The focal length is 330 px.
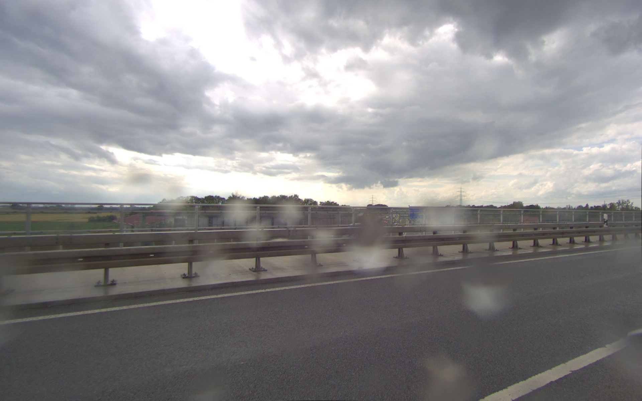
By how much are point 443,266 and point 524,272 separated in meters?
1.68

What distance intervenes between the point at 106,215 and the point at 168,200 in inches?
56.2

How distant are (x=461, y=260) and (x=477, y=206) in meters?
7.81

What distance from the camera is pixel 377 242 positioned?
26.5 ft

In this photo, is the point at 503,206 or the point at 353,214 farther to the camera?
the point at 503,206

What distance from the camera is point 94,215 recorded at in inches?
321

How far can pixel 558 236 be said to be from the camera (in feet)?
48.6

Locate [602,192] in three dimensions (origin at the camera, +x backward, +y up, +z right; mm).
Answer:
(-14465, 449, 12266)

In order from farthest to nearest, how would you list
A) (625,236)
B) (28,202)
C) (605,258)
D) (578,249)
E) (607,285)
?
(625,236), (578,249), (605,258), (28,202), (607,285)

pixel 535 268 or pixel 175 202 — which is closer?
pixel 535 268

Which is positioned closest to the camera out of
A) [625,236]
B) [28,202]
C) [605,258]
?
[28,202]

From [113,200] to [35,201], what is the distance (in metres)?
1.50

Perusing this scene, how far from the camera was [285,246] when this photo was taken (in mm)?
6937

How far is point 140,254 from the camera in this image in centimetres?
558

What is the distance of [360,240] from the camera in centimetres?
799

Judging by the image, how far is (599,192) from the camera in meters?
14.7

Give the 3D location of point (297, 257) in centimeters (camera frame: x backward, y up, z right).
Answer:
(-803, -128, -64)

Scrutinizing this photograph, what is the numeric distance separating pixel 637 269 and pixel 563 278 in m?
2.86

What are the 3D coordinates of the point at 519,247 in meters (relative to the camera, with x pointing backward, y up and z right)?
(-10.98, -1.43, 6.53)

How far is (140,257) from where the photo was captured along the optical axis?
552 cm

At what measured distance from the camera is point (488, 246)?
35.8 feet

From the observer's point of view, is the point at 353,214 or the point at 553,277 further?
the point at 353,214

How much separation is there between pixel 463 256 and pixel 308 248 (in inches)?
180
